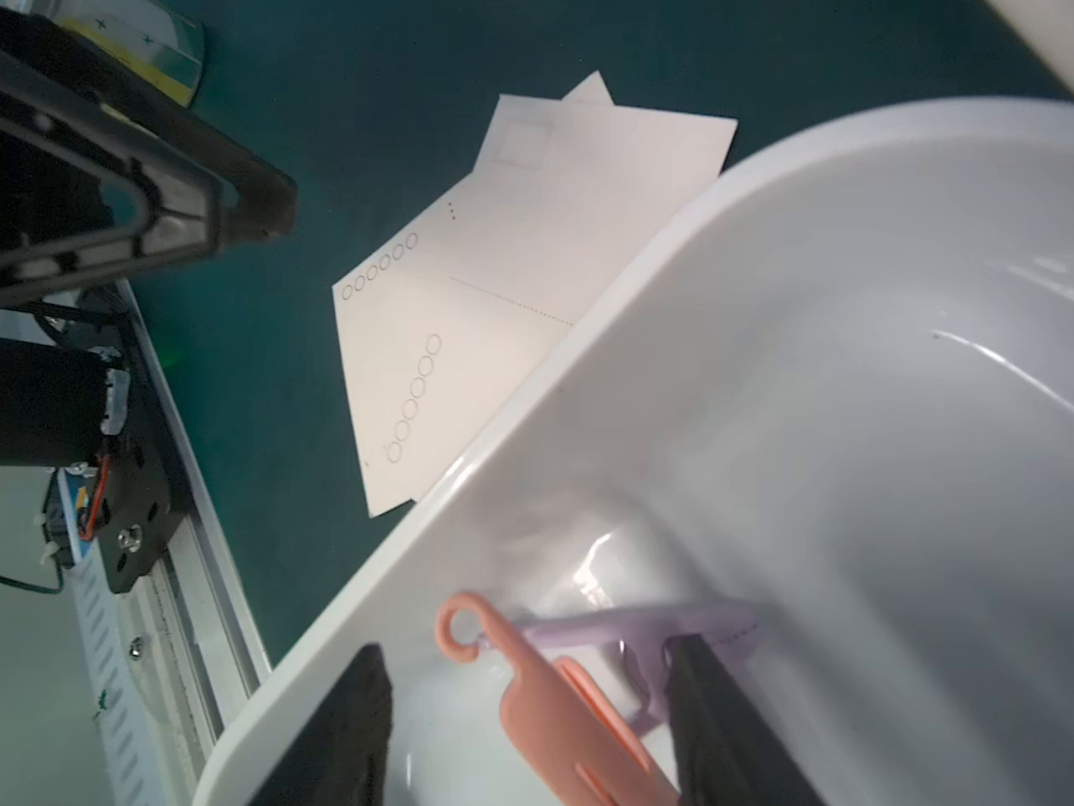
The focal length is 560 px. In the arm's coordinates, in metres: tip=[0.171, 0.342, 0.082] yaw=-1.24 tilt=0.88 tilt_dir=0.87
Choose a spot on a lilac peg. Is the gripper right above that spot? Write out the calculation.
Lilac peg: at (589, 630)
Spot straight below the gripper: (520, 682)
Offset right in the image ≈ -0.010 m (measured parallel to the ground, though from here the point appears right of the landing spot)
Offset up in the image ≈ 0.000 m
Image right, in the arm's axes = (cos(yaw), sin(yaw)) = (cos(-1.24), sin(-1.24)) = (0.325, -0.946)
Image up, in the arm's axes = (-sin(yaw), cos(yaw)) = (0.946, 0.325)
Move = offset right · image right + offset up · image up = -0.010 · (0.325, -0.946) + 0.000 · (0.946, 0.325) = (-0.003, 0.009) m
New position = tip + move = (0.171, 0.342) + (-0.003, 0.009) = (0.168, 0.351) m
Distance to move = √((-0.003)² + 0.009²) = 0.009 m
Lined up (within 0.02 m)? 0.009 < 0.02, so yes
